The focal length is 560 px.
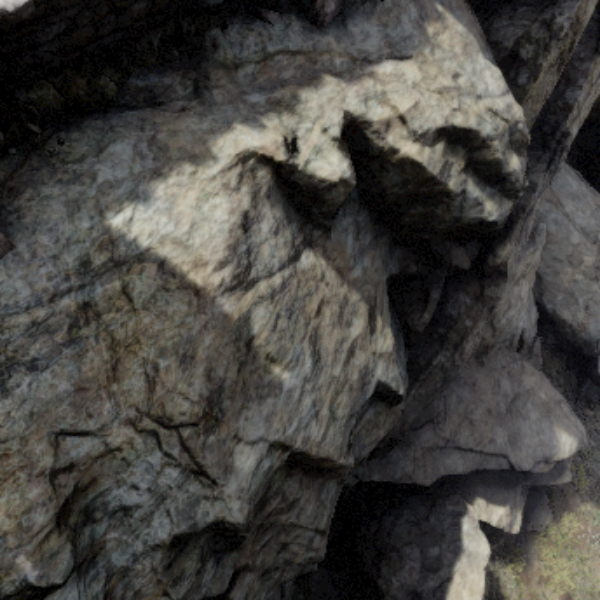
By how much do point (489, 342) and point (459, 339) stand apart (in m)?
3.08

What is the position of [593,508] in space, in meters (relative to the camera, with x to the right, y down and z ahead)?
(7.80, 5.60, 14.62)

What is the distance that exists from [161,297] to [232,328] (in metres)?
0.66

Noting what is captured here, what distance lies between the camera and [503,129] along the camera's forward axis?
7743 millimetres

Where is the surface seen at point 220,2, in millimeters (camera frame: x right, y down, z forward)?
(-751, -2674, 5558)

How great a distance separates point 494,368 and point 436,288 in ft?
15.6

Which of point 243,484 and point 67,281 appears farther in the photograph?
point 243,484

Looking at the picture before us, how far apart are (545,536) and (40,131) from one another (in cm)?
1395

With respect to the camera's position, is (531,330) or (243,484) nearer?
(243,484)

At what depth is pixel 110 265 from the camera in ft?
13.9

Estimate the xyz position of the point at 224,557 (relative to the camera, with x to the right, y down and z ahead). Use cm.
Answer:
(-67, 227, 460)

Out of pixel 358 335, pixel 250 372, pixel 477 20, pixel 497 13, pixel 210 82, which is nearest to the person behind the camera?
pixel 250 372

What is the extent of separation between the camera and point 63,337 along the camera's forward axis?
12.7 ft

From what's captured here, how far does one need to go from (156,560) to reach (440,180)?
5.28 m

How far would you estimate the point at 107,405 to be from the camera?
383 cm

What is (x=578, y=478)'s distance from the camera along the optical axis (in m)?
14.8

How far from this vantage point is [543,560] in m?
12.9

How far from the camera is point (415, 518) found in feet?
33.0

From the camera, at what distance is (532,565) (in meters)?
12.7

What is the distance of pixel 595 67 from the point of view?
38.1 feet

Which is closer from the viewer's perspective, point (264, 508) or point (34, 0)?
point (34, 0)

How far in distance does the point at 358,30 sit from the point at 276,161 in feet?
7.79

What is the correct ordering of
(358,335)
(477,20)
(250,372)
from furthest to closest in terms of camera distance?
(477,20) > (358,335) > (250,372)
